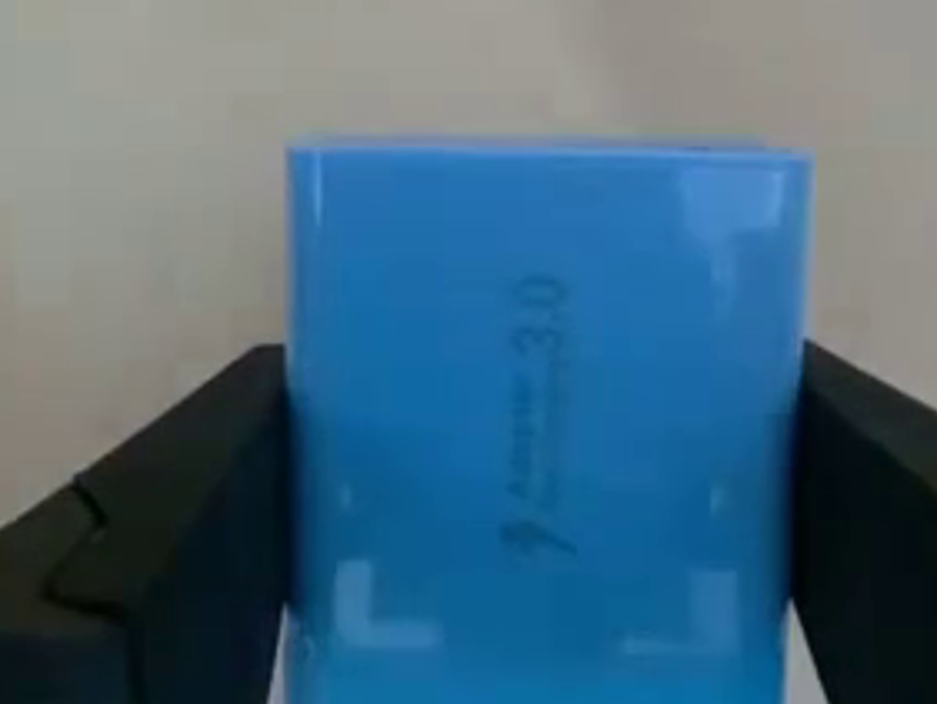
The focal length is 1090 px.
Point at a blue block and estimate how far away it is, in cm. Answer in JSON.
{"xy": [551, 325], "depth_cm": 9.1}
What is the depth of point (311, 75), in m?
0.162
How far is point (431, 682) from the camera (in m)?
0.092
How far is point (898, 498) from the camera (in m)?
0.078
